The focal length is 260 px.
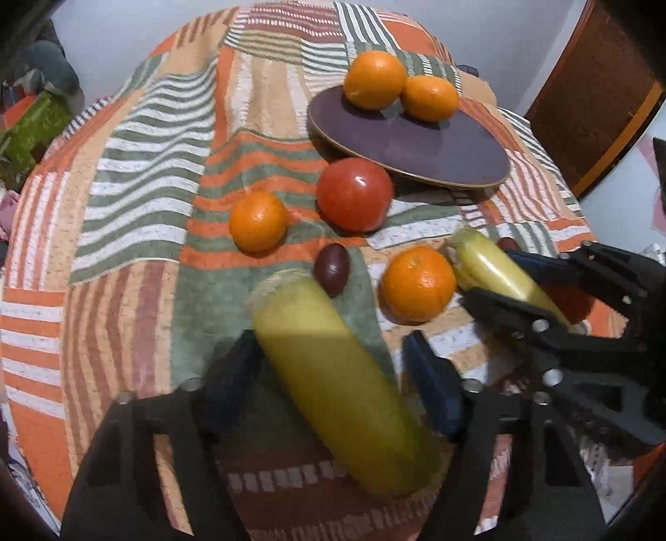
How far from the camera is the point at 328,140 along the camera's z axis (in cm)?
16.3

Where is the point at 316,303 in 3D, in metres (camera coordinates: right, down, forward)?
(-0.007, 0.014, 0.102)

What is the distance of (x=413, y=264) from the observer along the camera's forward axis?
0.113 metres

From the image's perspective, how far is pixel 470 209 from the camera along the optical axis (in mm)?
168

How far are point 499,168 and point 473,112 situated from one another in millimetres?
159

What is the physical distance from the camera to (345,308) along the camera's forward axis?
12.7 centimetres

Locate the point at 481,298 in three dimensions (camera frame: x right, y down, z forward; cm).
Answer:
(7.6, 1.5, 11.5)

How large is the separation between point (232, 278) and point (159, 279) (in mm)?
41

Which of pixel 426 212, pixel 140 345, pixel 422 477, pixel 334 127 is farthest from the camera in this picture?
pixel 334 127

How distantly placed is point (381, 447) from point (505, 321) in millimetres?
80

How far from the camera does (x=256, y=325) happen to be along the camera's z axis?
0.333 feet

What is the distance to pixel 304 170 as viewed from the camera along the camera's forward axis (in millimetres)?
173

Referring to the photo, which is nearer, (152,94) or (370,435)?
(370,435)

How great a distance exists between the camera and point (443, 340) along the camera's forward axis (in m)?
0.120

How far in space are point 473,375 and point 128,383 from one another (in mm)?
173

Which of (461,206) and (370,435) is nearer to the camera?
(370,435)

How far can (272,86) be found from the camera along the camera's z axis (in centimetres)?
22.7
